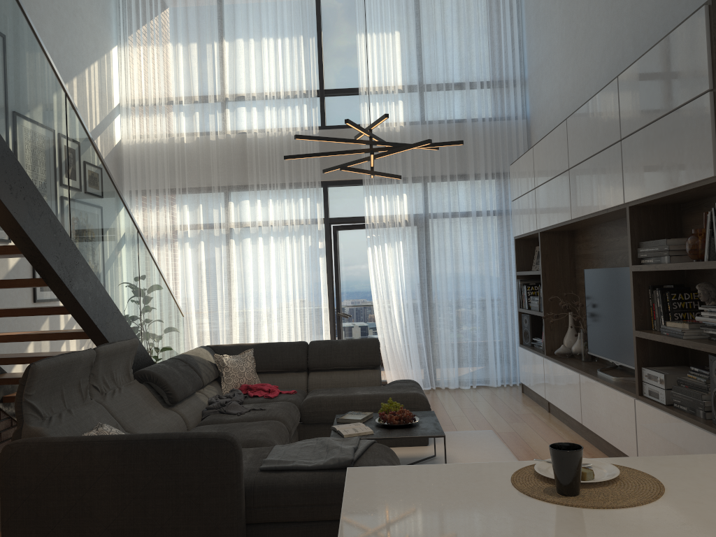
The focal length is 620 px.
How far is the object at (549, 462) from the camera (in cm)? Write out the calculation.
Endpoints: (534, 460), (592, 465)
Real size ≈ 13.1 cm
Apparent size = √((592 - 534)² + (465 - 460)²) = 58 px
Distance = focal length × real size / apparent size = 620 × 13.1 / 58 = 140.0 cm
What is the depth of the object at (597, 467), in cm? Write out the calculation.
Endpoints: (535, 470), (619, 470)
Real size ≈ 18.4 cm
Apparent size = 619 - 535 = 84 px
Distance = focal length × real size / apparent size = 620 × 18.4 / 84 = 135.8 cm
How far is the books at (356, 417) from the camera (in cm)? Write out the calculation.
Endpoints: (336, 418), (373, 416)
Real size ≈ 25.2 cm
Apparent size = √((373 - 336)² + (418 - 416)²) = 37 px
Distance = focal length × real size / apparent size = 620 × 25.2 / 37 = 422.3 cm
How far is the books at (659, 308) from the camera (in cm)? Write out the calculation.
Endpoints: (658, 285), (658, 330)
Real size ≈ 27.0 cm
Apparent size = 330 - 285 = 45 px
Distance = focal length × real size / apparent size = 620 × 27.0 / 45 = 372.0 cm
